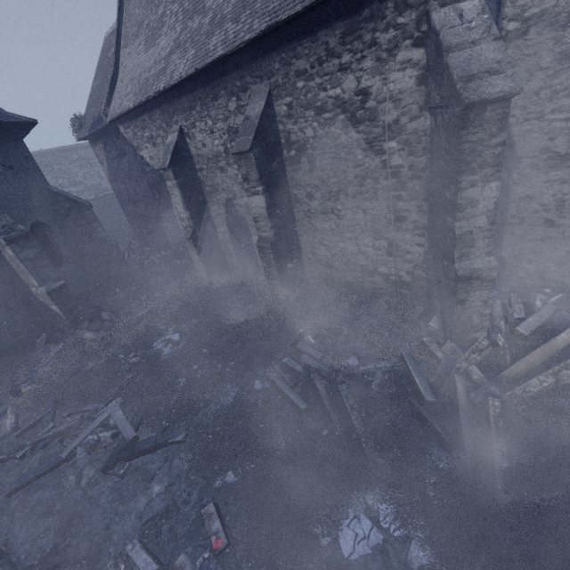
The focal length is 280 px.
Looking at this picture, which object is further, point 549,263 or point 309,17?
point 549,263

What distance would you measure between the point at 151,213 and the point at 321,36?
13443 millimetres

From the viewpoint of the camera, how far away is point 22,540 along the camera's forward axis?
4.80 metres

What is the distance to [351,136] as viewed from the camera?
6363 mm

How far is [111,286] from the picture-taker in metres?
13.3

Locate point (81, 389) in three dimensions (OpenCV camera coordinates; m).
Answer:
(-5.41, 2.78, 7.58)

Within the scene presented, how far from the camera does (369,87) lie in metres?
5.67

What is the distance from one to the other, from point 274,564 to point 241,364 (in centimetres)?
417

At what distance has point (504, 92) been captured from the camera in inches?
145

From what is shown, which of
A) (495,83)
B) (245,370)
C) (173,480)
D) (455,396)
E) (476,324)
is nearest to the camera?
(495,83)

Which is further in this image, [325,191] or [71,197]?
[71,197]

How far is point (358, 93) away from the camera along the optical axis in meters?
5.84

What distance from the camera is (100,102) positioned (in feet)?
48.0

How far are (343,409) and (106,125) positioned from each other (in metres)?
15.7

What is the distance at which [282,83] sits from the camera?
22.2 feet

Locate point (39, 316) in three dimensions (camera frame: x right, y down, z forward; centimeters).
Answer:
(-876, 113, 1017)

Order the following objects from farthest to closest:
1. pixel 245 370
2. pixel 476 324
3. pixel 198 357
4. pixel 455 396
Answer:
pixel 198 357, pixel 245 370, pixel 476 324, pixel 455 396

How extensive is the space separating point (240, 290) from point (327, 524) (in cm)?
706

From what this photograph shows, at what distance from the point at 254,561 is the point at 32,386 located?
8159 mm

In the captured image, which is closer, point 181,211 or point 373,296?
point 373,296

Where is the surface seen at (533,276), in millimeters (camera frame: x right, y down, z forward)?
(6609, -225, 7594)

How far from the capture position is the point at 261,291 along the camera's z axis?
10.6 meters

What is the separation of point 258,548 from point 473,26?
7872 millimetres
